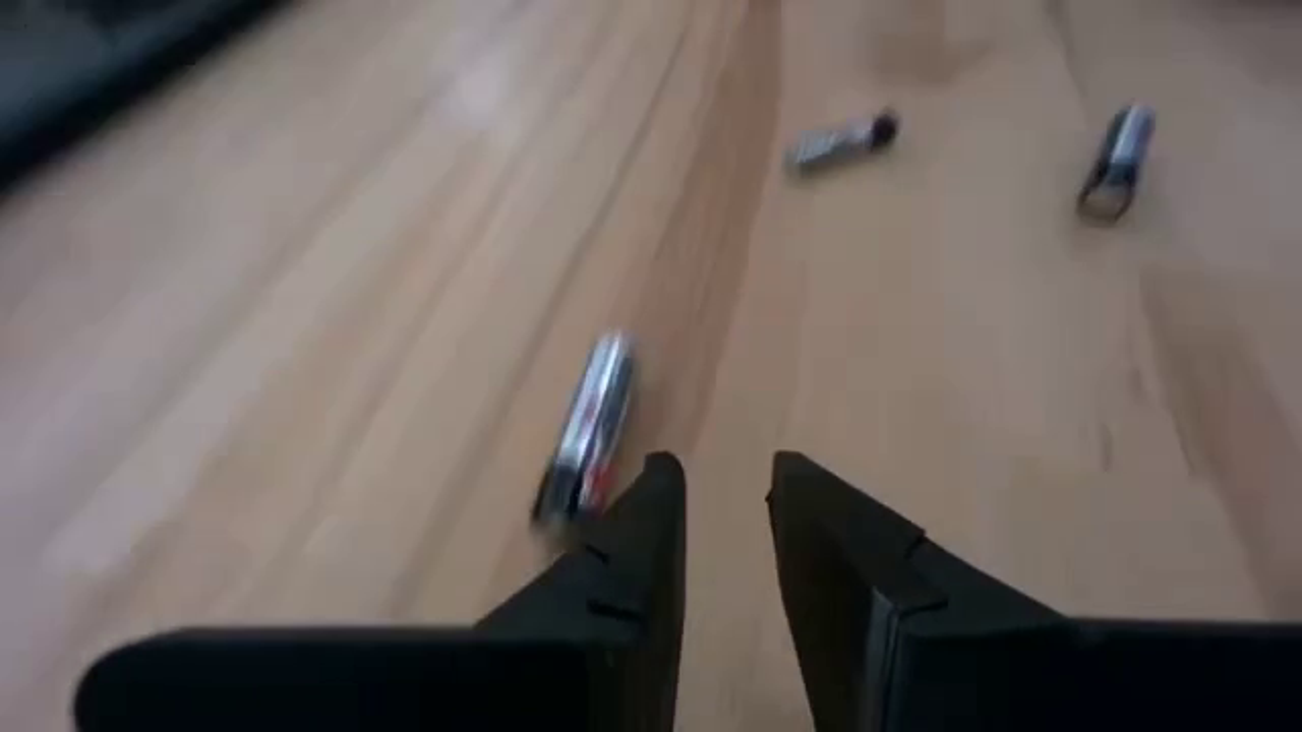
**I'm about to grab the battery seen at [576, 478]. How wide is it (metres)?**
About 0.014 m.

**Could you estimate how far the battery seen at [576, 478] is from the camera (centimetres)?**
About 14.8 cm.

